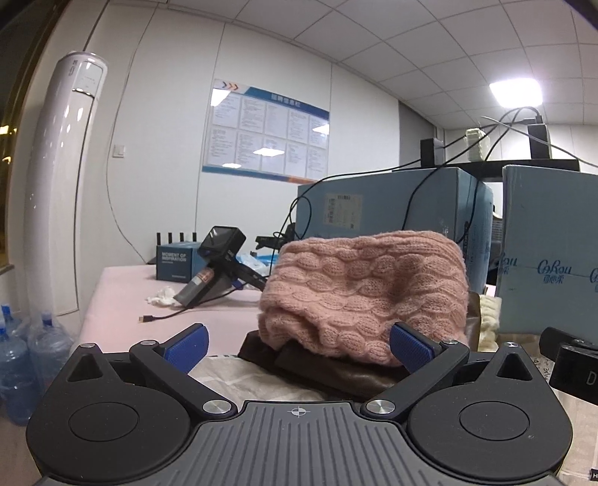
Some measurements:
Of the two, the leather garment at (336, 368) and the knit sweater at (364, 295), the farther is the knit sweater.
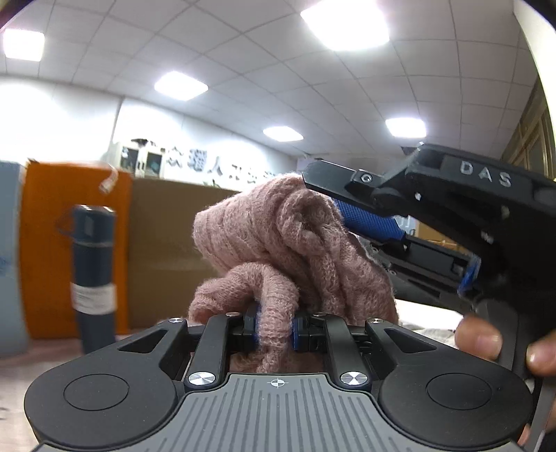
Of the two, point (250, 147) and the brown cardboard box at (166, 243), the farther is point (250, 147).
